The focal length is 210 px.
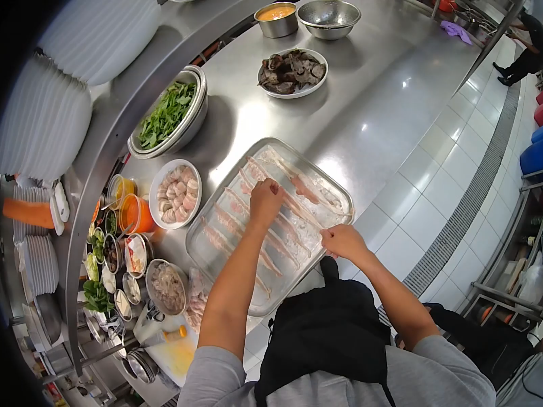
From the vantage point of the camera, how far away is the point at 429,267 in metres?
1.134

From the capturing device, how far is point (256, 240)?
433 millimetres

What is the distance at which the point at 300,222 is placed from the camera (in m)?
0.564

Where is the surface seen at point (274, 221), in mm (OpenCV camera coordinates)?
(10, 50, 580)

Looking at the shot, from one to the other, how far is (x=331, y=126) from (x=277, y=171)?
0.216m

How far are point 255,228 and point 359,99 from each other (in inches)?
20.20

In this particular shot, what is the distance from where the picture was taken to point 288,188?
1.925 ft

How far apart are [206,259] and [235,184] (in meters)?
0.247

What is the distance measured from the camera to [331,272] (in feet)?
3.934

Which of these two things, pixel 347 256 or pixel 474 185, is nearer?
pixel 347 256

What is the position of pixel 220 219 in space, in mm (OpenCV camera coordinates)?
(-156, 46, 621)

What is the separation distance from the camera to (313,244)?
55.3cm

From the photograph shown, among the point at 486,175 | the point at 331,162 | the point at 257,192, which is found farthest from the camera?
the point at 486,175

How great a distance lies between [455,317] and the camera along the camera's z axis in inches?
32.48

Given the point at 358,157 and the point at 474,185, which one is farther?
the point at 474,185

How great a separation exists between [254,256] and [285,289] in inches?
7.73

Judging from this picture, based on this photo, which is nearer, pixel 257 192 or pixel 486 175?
pixel 257 192

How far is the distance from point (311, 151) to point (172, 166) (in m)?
0.474

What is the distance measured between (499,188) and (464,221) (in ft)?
1.619

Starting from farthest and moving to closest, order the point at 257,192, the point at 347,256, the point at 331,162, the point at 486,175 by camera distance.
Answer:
the point at 486,175 > the point at 331,162 > the point at 257,192 > the point at 347,256

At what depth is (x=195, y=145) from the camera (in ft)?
2.318

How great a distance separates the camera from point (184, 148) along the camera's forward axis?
718 mm

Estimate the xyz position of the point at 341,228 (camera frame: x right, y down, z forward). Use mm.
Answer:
(161, 58, 460)
